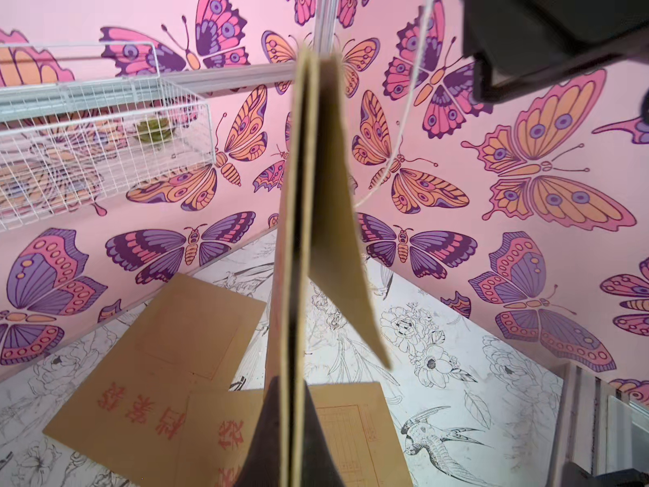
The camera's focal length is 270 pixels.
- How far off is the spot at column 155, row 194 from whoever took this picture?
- 50.5 centimeters
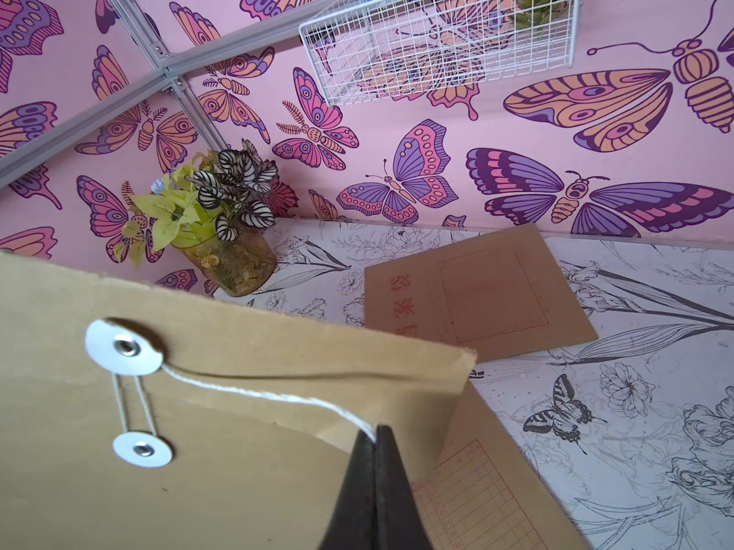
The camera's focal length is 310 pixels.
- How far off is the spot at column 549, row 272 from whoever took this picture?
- 50.6 centimeters
